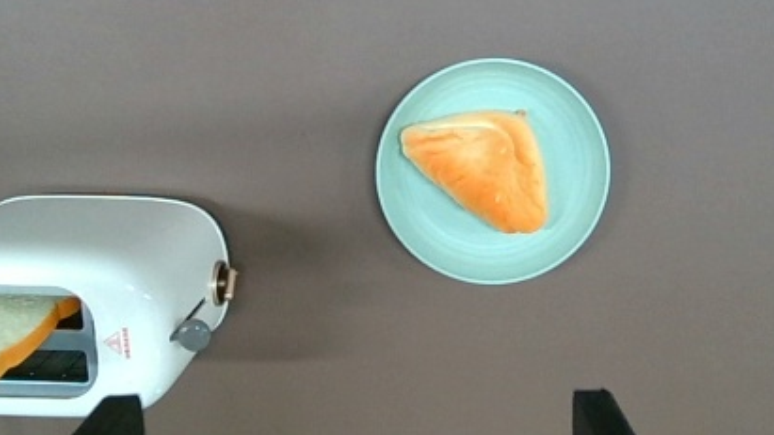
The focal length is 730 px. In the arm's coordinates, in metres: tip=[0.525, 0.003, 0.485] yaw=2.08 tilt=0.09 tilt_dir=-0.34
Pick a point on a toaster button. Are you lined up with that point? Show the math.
Toaster button: at (189, 336)
Spot straight below the gripper: (440, 95)
Gap right in the image ≈ -0.182 m
Gap up in the image ≈ -0.160 m
Image right, in the arm's axes = (cos(yaw), sin(yaw)) = (cos(2.08), sin(2.08)) = (-0.487, 0.873)
Image up, in the arm's axes = (-sin(yaw), cos(yaw)) = (-0.873, -0.487)
Move = gap right · image right + gap up · image up = -0.182 · (-0.487, 0.873) + (-0.160) · (-0.873, -0.487) = (0.228, -0.081) m
New position = tip + move = (0.525, 0.003) + (0.228, -0.081) = (0.753, -0.078) m
Distance to move = √(0.228² + (-0.081)²) = 0.242 m
Lined up (within 0.02 m)? 0.242 ≥ 0.02, so no
